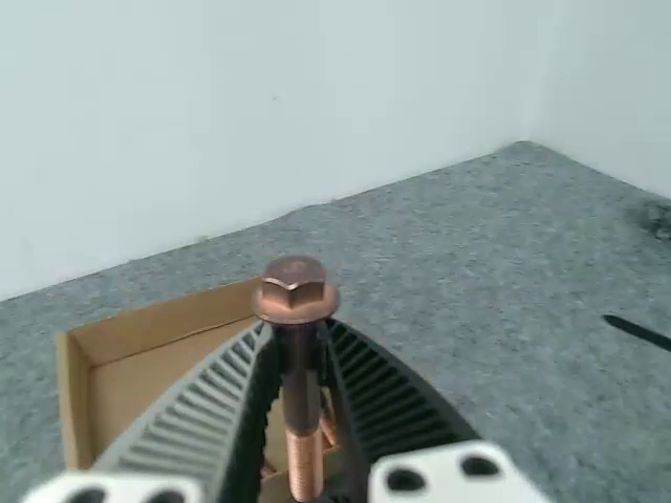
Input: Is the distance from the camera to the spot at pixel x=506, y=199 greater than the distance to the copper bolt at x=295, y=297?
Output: yep
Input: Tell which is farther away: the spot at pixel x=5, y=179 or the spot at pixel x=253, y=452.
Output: spot at pixel x=5, y=179
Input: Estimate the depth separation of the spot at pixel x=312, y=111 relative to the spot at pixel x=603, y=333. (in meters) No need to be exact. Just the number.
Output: 0.08
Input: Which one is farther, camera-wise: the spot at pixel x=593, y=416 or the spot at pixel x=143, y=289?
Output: spot at pixel x=143, y=289
